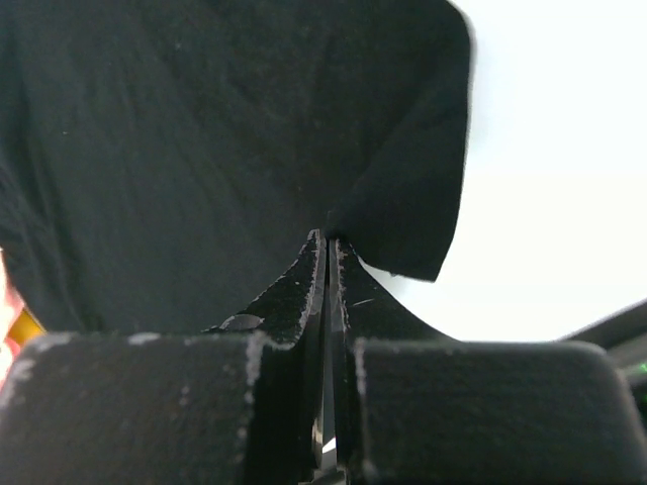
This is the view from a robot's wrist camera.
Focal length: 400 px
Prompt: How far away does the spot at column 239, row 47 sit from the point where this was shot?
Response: Estimated at 248 mm.

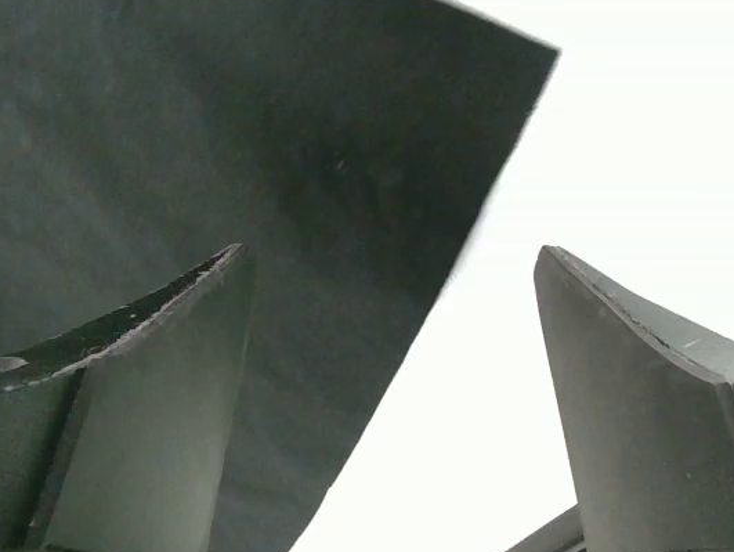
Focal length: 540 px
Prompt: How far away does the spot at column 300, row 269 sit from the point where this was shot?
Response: Estimated at 179 mm.

